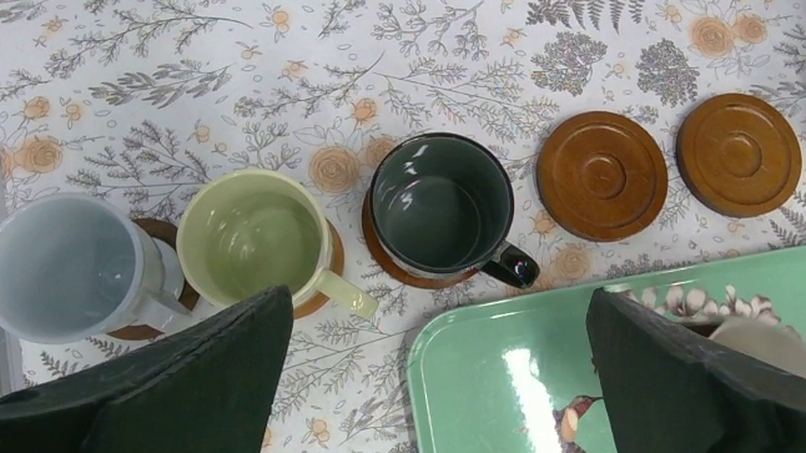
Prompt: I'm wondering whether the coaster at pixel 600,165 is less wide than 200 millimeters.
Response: yes

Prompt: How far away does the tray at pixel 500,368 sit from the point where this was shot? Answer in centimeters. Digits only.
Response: 41.1

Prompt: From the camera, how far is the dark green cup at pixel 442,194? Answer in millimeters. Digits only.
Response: 418

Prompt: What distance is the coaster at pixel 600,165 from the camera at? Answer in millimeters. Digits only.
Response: 446

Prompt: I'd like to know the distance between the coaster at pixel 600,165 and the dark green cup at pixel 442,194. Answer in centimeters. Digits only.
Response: 13.7

